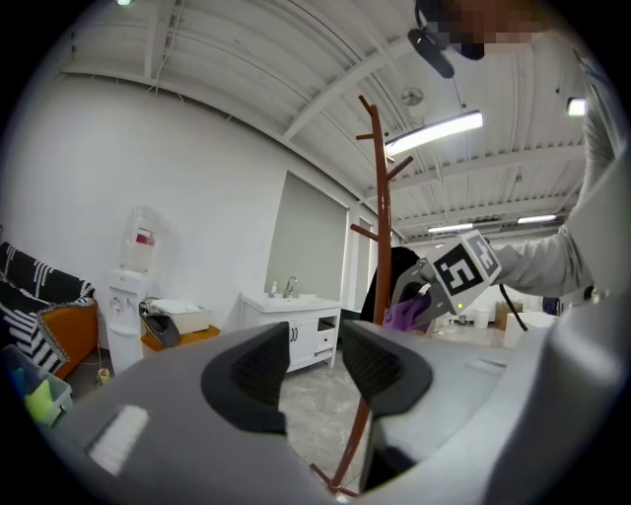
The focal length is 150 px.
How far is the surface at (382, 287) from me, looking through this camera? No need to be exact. 30 centimetres
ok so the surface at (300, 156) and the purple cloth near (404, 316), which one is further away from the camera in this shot the surface at (300, 156)
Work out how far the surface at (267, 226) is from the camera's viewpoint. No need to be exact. 158 centimetres
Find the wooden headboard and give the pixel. not in view
